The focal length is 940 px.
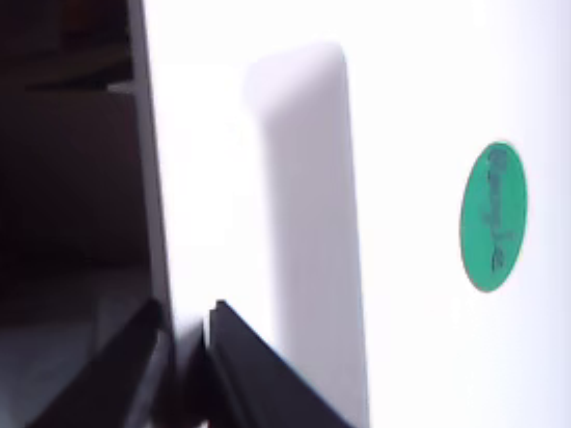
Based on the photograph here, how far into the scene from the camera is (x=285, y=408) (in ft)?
0.328

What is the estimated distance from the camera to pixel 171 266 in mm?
123

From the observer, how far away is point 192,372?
12.7 centimetres

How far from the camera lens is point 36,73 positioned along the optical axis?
494 mm

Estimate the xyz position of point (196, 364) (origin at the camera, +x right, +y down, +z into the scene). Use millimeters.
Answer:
(-12, 20, 127)

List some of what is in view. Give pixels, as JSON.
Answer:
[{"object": "lid", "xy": [389, 46]}]

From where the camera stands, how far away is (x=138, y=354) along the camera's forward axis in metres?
0.111

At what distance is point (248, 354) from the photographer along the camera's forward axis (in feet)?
0.370

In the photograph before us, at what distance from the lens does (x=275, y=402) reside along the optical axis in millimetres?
101

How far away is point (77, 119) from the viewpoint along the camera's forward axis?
489 mm
